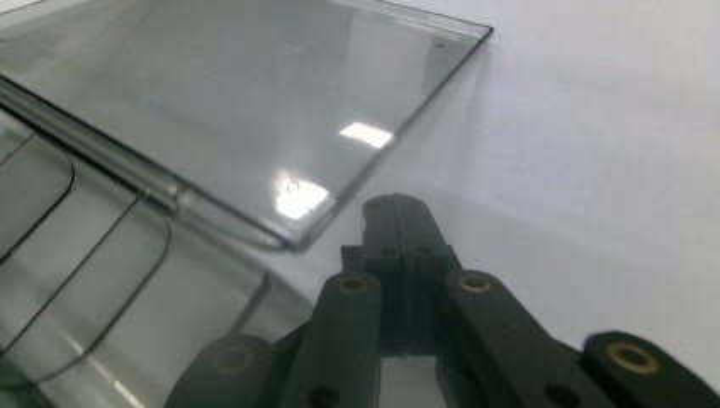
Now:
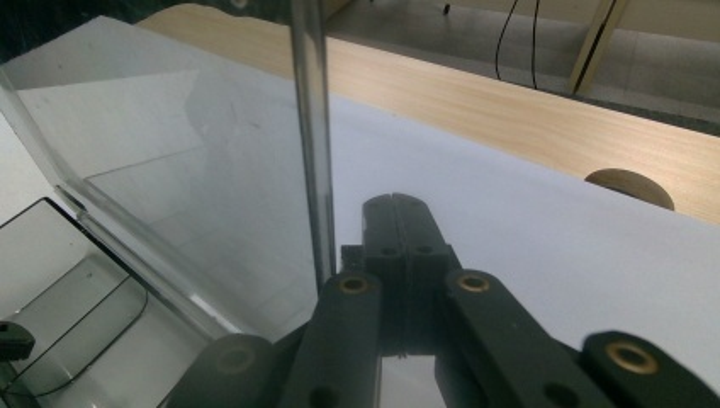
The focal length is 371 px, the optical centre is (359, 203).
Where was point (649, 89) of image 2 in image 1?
out of view
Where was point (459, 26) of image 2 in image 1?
out of view
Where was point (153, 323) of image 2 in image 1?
[87, 194]
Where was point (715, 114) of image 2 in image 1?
out of view
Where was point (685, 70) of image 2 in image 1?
out of view
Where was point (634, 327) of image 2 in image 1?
[706, 134]
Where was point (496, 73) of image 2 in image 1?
out of view
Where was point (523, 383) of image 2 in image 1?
on the gripper
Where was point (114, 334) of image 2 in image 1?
[40, 210]
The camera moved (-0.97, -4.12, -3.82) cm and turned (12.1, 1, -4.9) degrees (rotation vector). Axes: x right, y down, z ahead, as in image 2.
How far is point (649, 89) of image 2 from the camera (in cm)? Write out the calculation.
Match in image 1: out of view, so can't triangulate
Depth by eye ≈ 116.3 cm
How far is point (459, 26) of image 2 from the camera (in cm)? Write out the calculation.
Match in image 1: out of view, so can't triangulate
Depth by eye ≈ 153.9 cm
